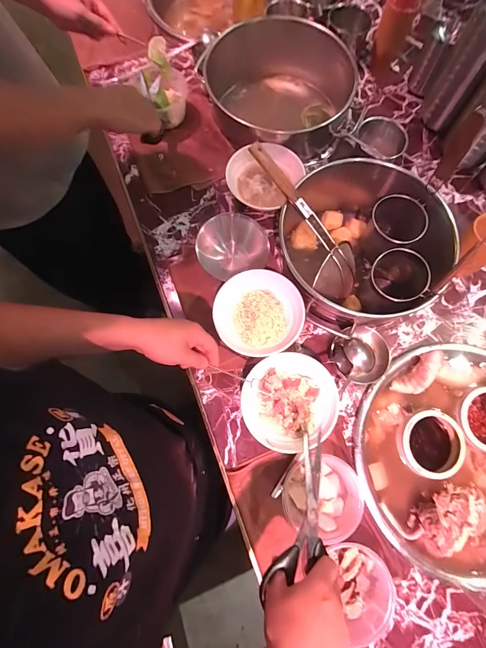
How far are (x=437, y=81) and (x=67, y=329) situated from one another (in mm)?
1006

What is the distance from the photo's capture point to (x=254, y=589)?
1.175 m

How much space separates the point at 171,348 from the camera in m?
0.438

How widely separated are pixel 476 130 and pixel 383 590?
78.6 cm

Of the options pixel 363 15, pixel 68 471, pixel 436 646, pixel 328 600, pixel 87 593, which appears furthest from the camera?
pixel 363 15

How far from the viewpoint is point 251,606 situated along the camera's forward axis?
1.173 meters

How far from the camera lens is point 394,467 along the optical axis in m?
0.564

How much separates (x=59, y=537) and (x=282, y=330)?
46.4cm

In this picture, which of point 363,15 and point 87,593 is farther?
point 363,15

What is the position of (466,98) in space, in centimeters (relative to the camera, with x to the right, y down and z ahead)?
(53.5, -53.5, 70.7)

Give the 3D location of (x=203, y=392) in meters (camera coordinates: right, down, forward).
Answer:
(-0.077, 0.141, 0.617)

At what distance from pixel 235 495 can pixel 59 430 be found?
0.392 meters

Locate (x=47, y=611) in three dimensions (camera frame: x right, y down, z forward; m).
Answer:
(-0.122, 0.182, 0.193)

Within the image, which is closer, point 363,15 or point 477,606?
point 477,606

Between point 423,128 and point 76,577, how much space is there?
1.115 m

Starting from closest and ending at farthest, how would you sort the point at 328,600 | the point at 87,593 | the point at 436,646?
the point at 87,593, the point at 328,600, the point at 436,646

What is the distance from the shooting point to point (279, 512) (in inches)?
21.60

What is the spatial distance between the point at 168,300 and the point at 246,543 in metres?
0.507

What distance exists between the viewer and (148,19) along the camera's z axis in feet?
2.832

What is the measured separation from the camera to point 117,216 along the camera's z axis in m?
1.326

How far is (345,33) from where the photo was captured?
2.842 ft

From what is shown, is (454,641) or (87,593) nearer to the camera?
(87,593)

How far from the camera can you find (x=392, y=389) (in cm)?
60.6
